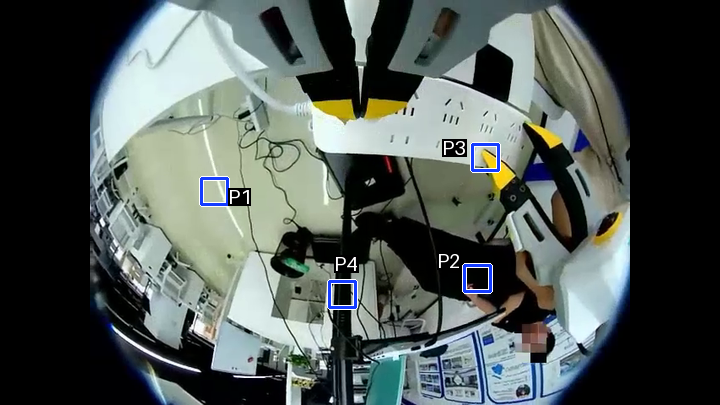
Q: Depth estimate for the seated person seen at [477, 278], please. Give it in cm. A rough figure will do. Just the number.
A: 76
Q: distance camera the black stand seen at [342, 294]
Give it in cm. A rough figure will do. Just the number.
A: 45
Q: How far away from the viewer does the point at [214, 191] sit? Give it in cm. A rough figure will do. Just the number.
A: 106
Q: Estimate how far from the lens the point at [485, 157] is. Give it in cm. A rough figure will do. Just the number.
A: 13
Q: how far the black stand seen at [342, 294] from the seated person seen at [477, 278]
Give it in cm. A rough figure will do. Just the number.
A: 78
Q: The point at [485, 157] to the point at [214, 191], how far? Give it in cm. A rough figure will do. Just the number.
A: 158
